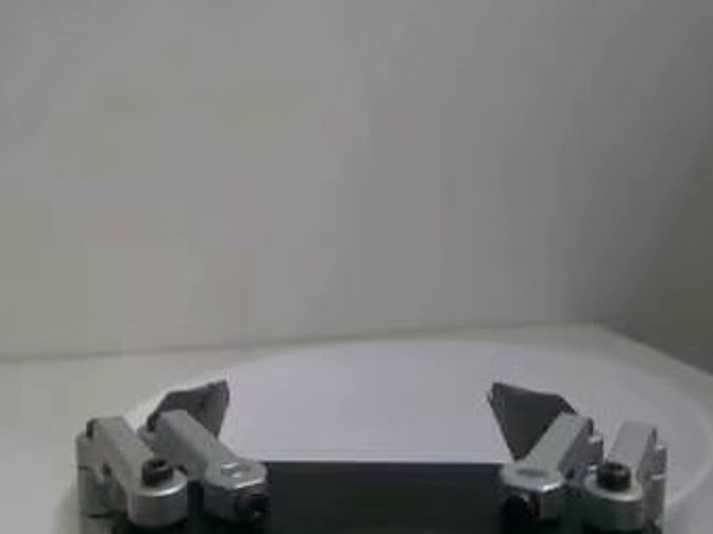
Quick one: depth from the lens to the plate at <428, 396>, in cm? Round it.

51 cm

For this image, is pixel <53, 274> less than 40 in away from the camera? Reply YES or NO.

YES

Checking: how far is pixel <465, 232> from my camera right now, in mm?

732 mm

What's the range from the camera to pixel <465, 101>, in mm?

711 mm

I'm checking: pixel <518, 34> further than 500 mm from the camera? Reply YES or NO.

YES

